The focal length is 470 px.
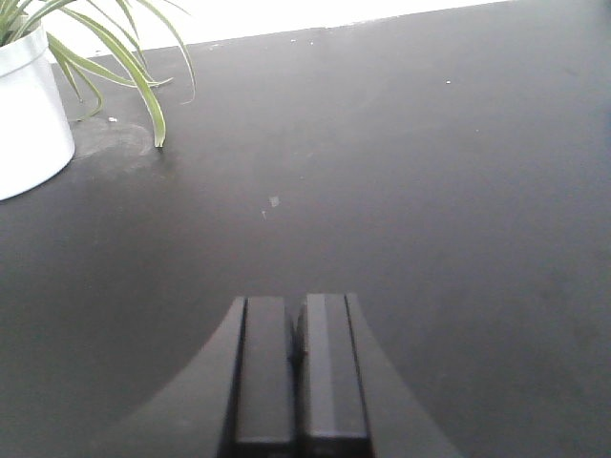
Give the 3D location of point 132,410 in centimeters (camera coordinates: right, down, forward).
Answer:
(-8.9, 11.1, 25.9)

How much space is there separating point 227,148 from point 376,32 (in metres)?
0.358

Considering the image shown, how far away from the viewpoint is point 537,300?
0.278m

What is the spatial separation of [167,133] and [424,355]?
383 mm

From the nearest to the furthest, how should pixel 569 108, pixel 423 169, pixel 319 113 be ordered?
pixel 423 169, pixel 569 108, pixel 319 113

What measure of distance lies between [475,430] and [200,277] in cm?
19.6

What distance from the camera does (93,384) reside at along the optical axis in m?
0.273

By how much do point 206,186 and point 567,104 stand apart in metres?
0.352

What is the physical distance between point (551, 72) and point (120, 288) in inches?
19.22

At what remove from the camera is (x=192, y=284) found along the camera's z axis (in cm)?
32.8

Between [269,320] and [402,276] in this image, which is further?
[402,276]

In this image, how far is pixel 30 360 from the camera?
0.293 meters

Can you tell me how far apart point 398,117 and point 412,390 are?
0.305 metres

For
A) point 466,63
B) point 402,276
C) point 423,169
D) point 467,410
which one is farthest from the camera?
point 466,63

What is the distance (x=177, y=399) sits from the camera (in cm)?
7.9

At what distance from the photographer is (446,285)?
0.971 feet

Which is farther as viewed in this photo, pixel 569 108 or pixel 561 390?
pixel 569 108

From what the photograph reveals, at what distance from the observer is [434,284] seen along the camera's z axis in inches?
11.73

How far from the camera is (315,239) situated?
0.349m

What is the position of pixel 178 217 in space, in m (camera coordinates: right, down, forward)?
(-0.098, 0.007, 0.397)

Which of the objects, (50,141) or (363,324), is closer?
(363,324)

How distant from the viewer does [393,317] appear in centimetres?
28.2

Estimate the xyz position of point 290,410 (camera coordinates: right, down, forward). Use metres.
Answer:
(-0.001, 0.036, 0.085)
